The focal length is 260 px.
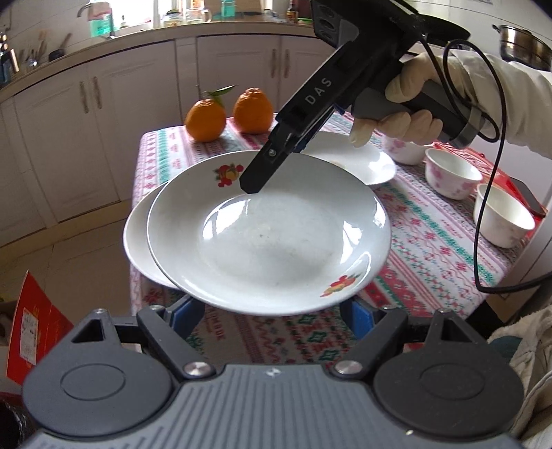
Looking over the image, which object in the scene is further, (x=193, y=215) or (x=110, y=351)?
(x=193, y=215)

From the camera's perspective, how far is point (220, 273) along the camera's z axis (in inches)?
6.33

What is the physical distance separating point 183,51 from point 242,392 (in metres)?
1.12

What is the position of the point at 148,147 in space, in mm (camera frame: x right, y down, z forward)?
(-244, -163, 439)

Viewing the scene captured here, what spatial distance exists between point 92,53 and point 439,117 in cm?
108.8

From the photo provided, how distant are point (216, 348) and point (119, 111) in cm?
105.1

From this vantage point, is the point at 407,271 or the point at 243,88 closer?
the point at 407,271

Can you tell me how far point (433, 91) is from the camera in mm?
162

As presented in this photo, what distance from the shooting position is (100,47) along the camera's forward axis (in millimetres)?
603

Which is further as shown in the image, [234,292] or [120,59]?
[120,59]

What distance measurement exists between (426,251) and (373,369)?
0.24 meters

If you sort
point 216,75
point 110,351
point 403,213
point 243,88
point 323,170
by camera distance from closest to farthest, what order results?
point 110,351 < point 323,170 < point 403,213 < point 216,75 < point 243,88

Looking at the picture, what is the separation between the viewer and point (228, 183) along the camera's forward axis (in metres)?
0.22

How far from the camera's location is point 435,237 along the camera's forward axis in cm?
27.6

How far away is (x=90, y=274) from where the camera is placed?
0.89 metres

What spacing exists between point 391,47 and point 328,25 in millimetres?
68

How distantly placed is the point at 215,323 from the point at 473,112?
11.19 inches

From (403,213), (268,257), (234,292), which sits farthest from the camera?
(403,213)

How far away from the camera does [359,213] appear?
0.18 meters

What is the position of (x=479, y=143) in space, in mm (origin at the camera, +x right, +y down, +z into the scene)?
(723, -311, 649)

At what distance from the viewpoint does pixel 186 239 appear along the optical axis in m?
0.17

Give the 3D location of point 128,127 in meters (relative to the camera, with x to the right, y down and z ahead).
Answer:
(-0.609, -0.438, 0.892)

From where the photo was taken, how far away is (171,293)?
0.21 metres
